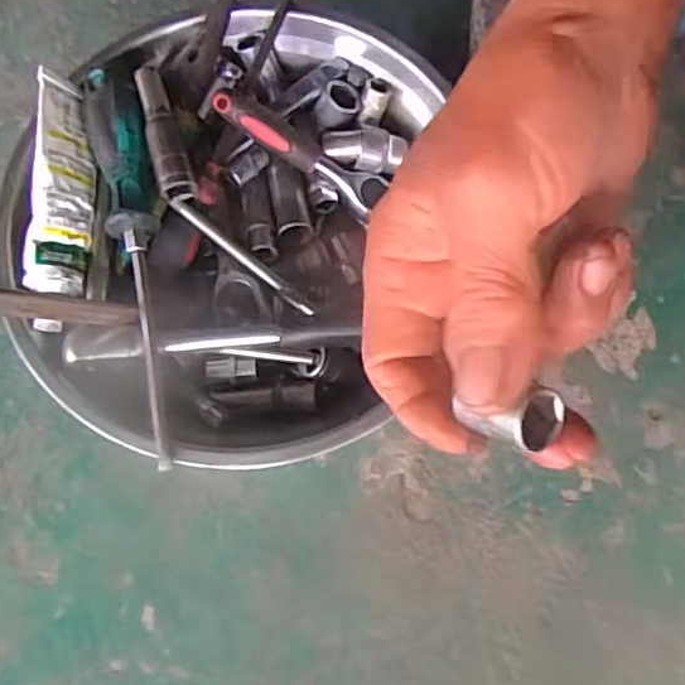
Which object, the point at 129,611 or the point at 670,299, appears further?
the point at 670,299

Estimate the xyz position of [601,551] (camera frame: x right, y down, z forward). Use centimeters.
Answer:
(14.7, 11.9, 41.5)

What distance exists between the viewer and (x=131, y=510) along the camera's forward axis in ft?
1.397

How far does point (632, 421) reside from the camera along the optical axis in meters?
0.434

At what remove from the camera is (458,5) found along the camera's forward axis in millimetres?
519

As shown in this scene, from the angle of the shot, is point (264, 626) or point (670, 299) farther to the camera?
point (670, 299)

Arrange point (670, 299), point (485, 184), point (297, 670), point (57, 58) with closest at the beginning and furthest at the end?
point (485, 184)
point (297, 670)
point (670, 299)
point (57, 58)

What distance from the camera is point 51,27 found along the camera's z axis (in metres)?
0.519

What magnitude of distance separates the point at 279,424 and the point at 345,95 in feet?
0.655

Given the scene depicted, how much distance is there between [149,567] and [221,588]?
4.4cm

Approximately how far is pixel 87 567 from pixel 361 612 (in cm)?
15.9

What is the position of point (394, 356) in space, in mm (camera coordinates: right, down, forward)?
(16, 4, 222)

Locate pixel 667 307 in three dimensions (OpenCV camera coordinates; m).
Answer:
(0.203, -0.022, 0.452)

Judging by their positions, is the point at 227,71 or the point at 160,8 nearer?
the point at 227,71

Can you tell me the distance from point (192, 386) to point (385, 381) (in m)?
0.215

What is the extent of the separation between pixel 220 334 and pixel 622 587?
265 millimetres

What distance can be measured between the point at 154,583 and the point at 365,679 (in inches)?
5.08

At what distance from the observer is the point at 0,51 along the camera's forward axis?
20.16 inches

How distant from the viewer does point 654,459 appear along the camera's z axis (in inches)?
16.88

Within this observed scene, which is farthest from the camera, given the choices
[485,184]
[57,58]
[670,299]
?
[57,58]

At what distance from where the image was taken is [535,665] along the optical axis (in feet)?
1.316

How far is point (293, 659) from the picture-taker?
40.2 cm

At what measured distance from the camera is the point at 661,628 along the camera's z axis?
0.406 m
